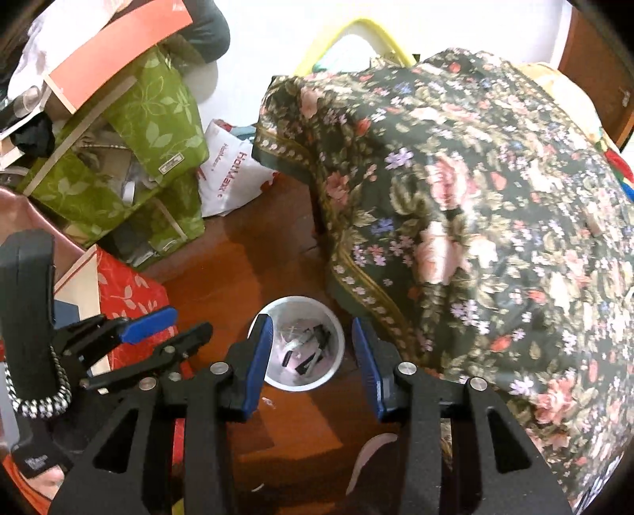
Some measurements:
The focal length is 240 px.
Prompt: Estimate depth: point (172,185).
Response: 58.6 cm

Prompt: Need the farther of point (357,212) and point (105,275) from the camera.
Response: Point (105,275)

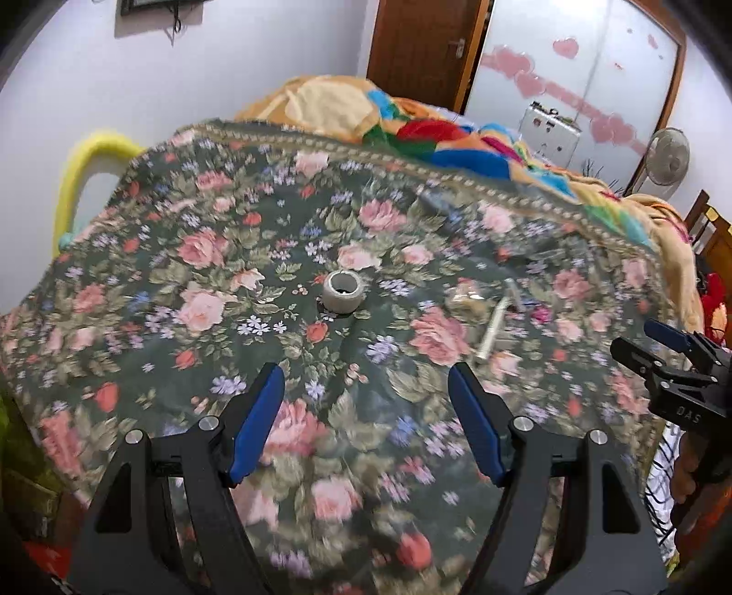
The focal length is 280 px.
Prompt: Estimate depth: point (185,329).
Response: 21.8 cm

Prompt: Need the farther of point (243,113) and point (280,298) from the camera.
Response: Point (243,113)

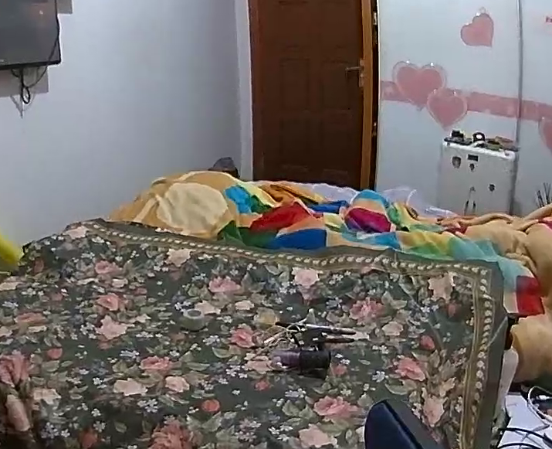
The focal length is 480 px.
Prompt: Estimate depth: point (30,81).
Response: 150.8 cm

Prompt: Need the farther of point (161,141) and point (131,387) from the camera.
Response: Point (161,141)

